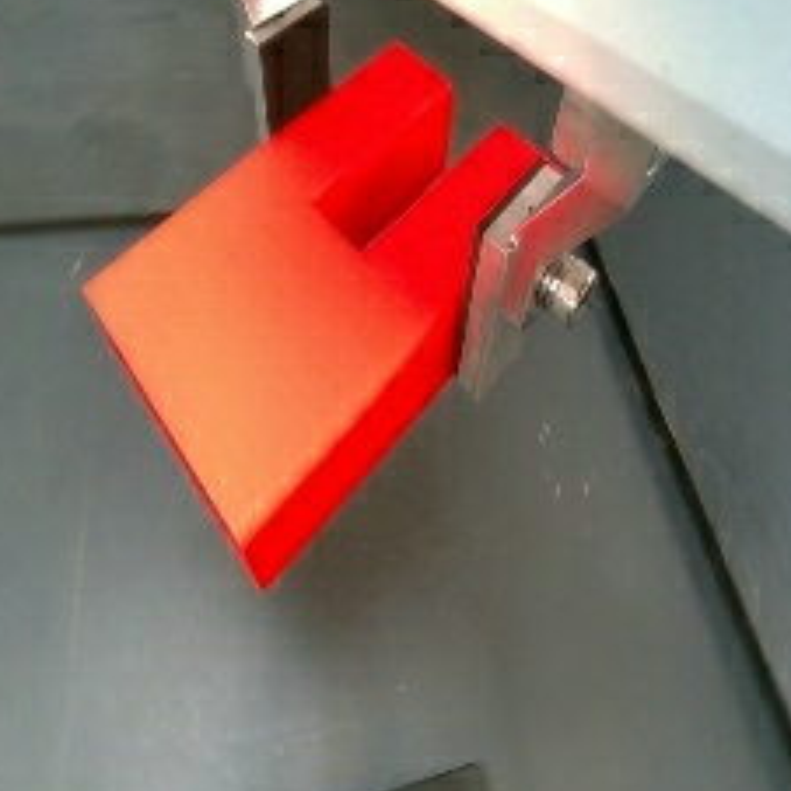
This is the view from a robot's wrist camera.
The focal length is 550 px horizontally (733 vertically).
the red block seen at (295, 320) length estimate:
10.4 cm.
